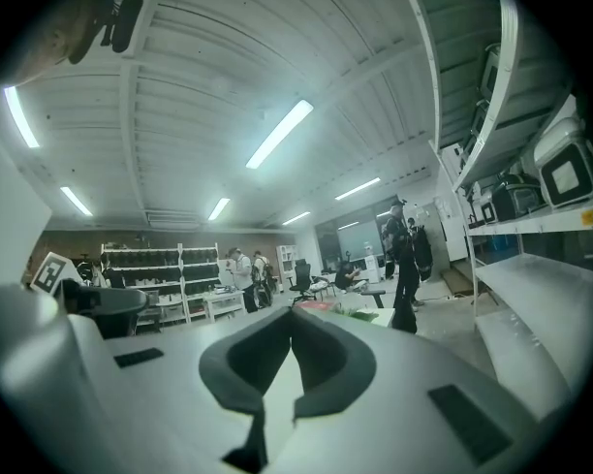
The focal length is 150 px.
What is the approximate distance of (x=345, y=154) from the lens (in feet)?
8.214

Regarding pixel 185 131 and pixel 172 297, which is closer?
pixel 185 131

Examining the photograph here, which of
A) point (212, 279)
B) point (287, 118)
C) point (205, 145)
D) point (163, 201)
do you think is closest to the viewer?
point (287, 118)

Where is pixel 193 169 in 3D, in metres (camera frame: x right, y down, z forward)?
(-1.742, -1.158, 2.015)

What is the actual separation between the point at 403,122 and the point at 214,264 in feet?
16.892

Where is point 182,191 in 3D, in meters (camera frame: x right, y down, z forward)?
(-2.360, -0.953, 2.476)

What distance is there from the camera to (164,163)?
1.641 meters

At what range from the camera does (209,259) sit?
11.703 ft

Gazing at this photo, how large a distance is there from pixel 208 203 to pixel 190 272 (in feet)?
6.019

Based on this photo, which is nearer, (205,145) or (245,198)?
(205,145)

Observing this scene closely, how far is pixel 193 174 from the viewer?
2.144m

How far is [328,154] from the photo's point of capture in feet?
8.058

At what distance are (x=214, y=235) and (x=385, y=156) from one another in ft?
16.341

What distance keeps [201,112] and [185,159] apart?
895mm

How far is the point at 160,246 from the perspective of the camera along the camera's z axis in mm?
3027

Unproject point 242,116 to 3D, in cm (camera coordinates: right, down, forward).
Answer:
(-64.0, -146.4, 140.5)

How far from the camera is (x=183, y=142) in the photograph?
1.466 meters

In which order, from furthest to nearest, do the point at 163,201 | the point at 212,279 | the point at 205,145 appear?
the point at 212,279 → the point at 163,201 → the point at 205,145

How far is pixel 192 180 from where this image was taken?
228.4cm

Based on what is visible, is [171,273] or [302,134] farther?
[171,273]

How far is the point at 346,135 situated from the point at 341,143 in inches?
7.99

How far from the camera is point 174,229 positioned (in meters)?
3.382

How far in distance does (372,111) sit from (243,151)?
2.001m
